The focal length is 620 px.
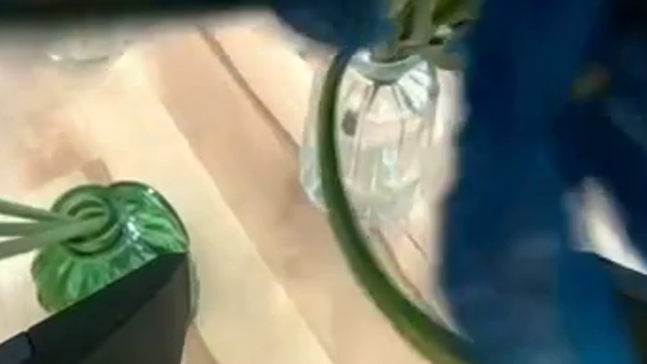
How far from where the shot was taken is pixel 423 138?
10.78 inches

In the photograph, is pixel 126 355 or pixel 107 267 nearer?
pixel 126 355

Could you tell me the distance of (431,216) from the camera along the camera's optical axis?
32.2 cm

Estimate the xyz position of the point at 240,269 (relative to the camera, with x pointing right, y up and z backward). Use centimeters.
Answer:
(-4.1, -4.3, -30.5)

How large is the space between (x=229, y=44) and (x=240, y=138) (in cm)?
7.2

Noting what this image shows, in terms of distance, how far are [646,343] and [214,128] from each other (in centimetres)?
29.2

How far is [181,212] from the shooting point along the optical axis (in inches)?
12.61

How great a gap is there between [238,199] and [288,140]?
0.151ft

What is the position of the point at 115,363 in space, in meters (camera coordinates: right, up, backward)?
(-0.026, -0.022, -0.077)

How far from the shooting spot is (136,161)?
0.337m

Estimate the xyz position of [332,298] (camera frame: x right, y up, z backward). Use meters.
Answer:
(0.004, -0.056, -0.299)

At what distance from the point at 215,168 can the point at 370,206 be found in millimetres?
91

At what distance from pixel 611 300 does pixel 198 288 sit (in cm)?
23.4

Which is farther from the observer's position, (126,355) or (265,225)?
(265,225)

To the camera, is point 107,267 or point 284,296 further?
point 284,296

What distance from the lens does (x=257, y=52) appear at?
15.07 inches

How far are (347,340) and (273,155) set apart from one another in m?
0.110

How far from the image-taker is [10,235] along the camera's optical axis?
0.311 metres

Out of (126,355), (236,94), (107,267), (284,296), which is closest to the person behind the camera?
(126,355)

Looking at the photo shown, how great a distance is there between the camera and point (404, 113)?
255mm

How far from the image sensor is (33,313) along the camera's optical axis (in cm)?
29.0

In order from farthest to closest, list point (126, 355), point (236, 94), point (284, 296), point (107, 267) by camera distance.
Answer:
point (236, 94)
point (284, 296)
point (107, 267)
point (126, 355)

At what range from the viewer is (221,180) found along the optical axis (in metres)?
0.332
